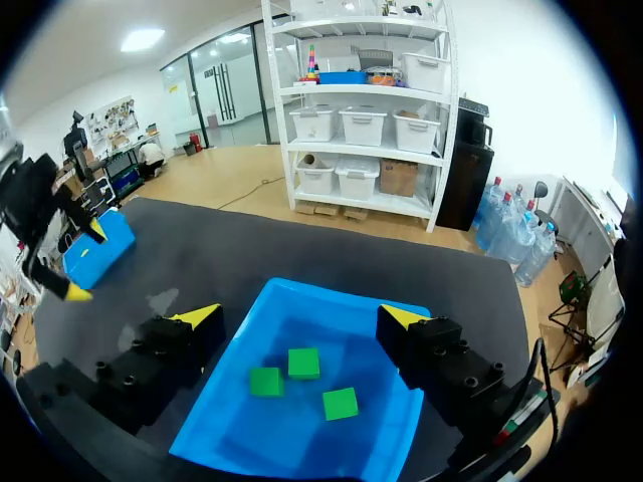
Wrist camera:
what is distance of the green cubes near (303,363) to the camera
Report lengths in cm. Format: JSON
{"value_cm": 17.8}
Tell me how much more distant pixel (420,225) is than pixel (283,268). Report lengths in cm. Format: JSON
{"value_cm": 108.2}
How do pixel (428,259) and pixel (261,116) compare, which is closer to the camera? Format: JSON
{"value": "pixel (428,259)"}
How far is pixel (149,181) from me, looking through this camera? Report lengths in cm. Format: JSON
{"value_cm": 285.5}
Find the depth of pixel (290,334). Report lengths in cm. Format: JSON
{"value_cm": 23.3}
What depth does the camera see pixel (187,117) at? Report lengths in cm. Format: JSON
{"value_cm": 323.5}
